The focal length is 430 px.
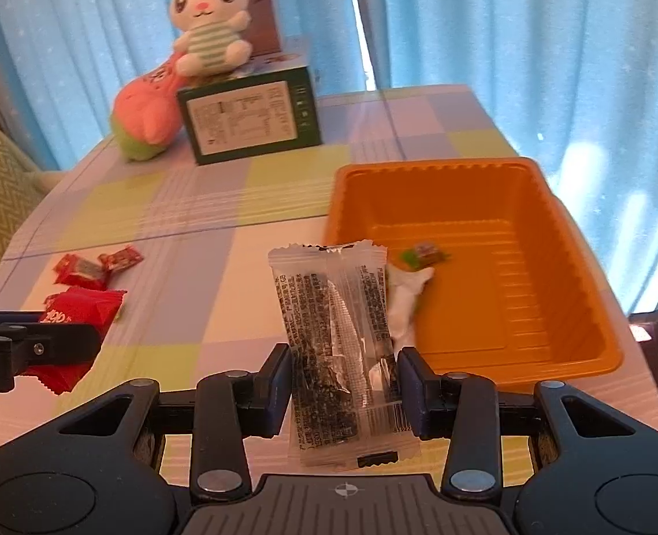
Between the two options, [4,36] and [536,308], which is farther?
[4,36]

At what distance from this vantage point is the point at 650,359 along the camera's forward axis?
103.9 cm

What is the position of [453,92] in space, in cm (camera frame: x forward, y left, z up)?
(74.6, -23.2, 32.7)

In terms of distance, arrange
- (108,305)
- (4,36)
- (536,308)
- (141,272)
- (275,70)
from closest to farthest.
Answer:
(108,305) < (536,308) < (141,272) < (275,70) < (4,36)

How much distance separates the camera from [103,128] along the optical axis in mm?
1206

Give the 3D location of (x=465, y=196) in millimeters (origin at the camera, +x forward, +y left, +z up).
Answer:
(448, -146, 76)

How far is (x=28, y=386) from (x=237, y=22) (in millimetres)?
554

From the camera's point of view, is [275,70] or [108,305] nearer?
[108,305]

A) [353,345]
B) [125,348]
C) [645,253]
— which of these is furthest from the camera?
[645,253]

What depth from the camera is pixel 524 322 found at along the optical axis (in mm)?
352

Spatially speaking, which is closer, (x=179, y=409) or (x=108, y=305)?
(x=179, y=409)

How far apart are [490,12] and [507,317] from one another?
0.655 metres

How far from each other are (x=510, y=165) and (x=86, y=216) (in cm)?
60.3

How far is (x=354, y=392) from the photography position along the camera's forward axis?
136 mm

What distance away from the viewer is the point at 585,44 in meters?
0.672

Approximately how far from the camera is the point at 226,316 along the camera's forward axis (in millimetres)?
416

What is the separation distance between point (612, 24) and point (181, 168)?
33.82 inches

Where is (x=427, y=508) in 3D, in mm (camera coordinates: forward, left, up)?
(52, -13, -33)

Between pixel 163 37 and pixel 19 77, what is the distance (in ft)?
2.408

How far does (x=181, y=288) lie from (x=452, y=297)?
281mm

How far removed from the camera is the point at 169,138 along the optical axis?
0.711 metres

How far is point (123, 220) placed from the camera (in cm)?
57.7

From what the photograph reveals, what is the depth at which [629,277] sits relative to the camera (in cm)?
95.1
